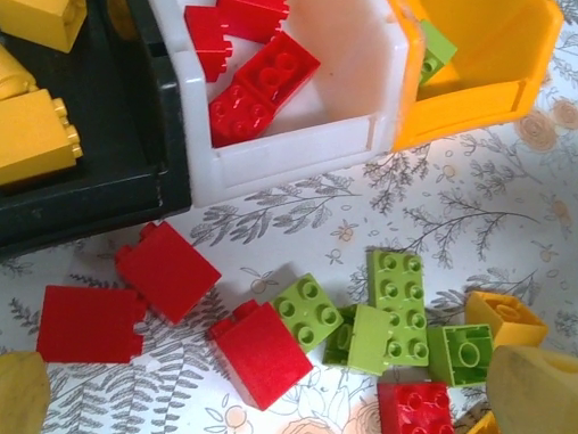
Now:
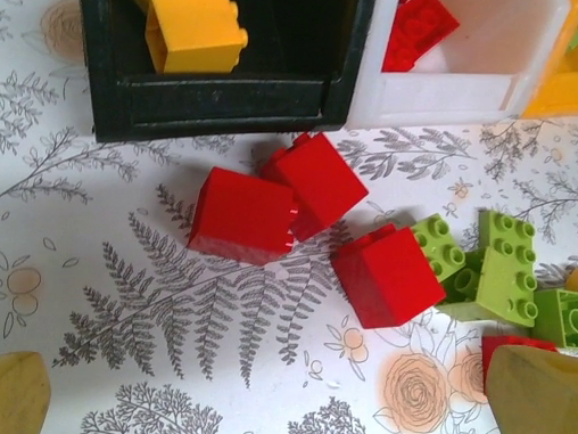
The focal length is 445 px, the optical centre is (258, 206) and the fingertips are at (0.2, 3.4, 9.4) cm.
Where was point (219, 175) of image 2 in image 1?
[52, 295]
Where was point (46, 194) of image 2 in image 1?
out of view
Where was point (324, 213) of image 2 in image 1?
[173, 308]
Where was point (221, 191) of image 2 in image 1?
[56, 311]
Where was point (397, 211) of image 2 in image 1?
[276, 270]
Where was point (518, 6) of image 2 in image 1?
[364, 45]
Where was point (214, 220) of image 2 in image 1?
[53, 342]
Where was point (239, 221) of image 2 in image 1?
[78, 338]
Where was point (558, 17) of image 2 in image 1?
[398, 56]
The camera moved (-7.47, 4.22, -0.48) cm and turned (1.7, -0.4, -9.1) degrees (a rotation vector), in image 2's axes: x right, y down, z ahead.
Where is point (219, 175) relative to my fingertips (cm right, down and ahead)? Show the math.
Match in image 1: (52, 295)
Lens distortion: small
With the camera's turn undone = (52, 295) rotated by (-1.7, 0.4, 9.1) degrees = (42, 275)
Parallax in x = 42 - 219 = -177 px
Pixels from centre = 42 - 258 = -216 px
Depth = (focal length * move right - pixels from centre * move ahead) / parallax = (445 * (-7.47) - (-216) * (-0.48)) / (-177) = (-3324.15 - 103.68) / (-177) = -3427.83 / (-177) = 19.4 cm
Right of the camera = (x - centre x) * depth / focal length = (219 - 258) * 19.4 / 445 = -1.7 cm
Down from the camera = (y - centre y) * depth / focal length = (175 - 206) * 19.4 / 445 = -1.4 cm
Offset = (right, down, depth) - fingertips = (-1.7, -1.4, 19.4) - (0.2, 3.4, 9.4) = (-1.9, -4.8, 10.0) cm
Between the fingers? no
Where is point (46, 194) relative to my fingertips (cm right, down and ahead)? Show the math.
Match in image 1: out of view, so can't triangulate
Depth by eye: about 19.9 cm
Right of the camera = (x - centre x) * depth / focal length = (46 - 258) * 19.9 / 445 = -9.5 cm
Down from the camera = (y - centre y) * depth / focal length = (194 - 206) * 19.9 / 445 = -0.5 cm
Offset = (right, down, depth) - fingertips = (-9.5, -0.5, 19.9) - (0.2, 3.4, 9.4) = (-9.7, -3.9, 10.5) cm
Between the fingers? no
